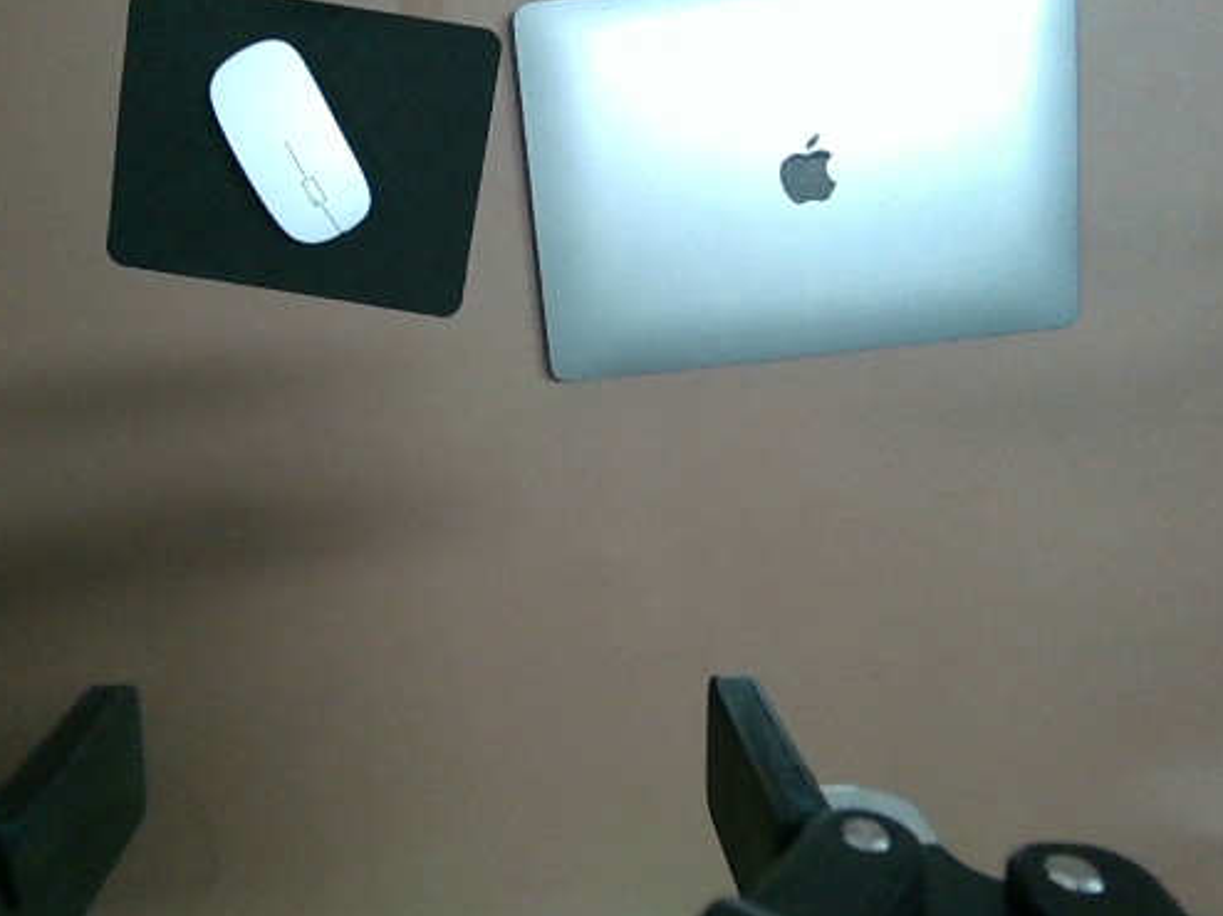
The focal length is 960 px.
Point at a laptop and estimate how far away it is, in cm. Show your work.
Position in the image: (810, 162)
Endpoints: (532, 193), (1076, 133)
Apparent span = sqrt((1076 - 532)^2 + (193 - 133)^2) = 547 px
Real span: about 30.3 cm
Distance = focal length * real span / apparent span = 960 * 30.3 / 547 = 53.2 cm
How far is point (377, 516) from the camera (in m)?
0.579
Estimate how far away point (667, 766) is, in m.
0.605
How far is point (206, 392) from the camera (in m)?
0.567
